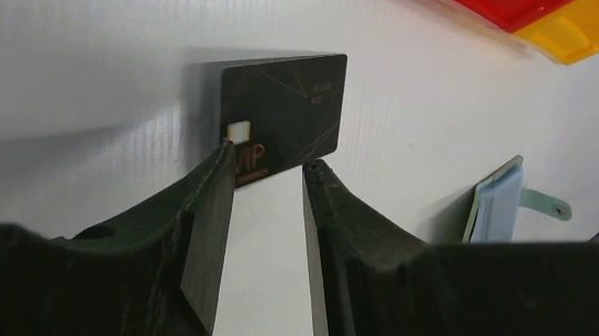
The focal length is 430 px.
does the black card at 282,112 fall within 1in of gripper tips
=> nope
